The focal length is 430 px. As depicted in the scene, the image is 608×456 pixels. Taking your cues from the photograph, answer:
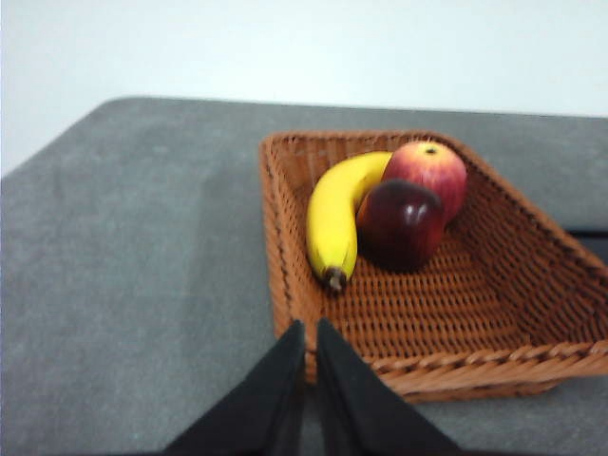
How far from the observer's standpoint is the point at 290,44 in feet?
2.084

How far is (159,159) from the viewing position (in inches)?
19.06

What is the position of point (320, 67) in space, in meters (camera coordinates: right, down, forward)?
(0.014, -0.244, 0.657)

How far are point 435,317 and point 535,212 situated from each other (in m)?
0.104

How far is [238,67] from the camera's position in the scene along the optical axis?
0.652 metres

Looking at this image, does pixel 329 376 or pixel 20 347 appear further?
pixel 20 347

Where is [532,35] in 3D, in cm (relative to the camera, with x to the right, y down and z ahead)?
(32.9, -28.7, 64.4)

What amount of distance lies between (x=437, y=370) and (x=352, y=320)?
0.089 m

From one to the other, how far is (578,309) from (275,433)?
0.769 ft

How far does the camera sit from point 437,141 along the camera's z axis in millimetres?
415

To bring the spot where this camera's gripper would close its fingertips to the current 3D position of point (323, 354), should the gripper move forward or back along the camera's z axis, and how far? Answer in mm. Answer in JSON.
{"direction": "back", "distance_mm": 23}

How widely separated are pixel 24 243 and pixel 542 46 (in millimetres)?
714

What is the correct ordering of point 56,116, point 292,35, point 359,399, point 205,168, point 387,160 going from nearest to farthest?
point 359,399 < point 387,160 < point 205,168 < point 292,35 < point 56,116

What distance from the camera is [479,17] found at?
0.627m

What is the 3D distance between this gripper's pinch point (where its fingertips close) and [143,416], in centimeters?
14.7

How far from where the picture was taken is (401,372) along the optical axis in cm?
18.9

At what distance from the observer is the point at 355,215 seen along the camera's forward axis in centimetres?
32.9

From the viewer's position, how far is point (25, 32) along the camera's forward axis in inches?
23.90

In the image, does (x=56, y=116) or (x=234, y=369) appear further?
(x=56, y=116)

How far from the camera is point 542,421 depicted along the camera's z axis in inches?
9.14

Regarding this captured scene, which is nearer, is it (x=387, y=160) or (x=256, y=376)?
(x=256, y=376)

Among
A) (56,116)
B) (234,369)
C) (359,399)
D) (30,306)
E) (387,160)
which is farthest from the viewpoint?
(56,116)

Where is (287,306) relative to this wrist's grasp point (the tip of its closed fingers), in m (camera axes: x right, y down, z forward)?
(-0.013, 0.009, 0.088)

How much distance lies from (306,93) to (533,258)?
48.1cm

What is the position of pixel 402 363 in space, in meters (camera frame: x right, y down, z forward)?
(0.040, 0.059, 0.187)

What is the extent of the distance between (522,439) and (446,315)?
3.25 inches

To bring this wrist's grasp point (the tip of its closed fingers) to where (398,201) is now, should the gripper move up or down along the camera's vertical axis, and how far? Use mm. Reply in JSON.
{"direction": "up", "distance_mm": 48}
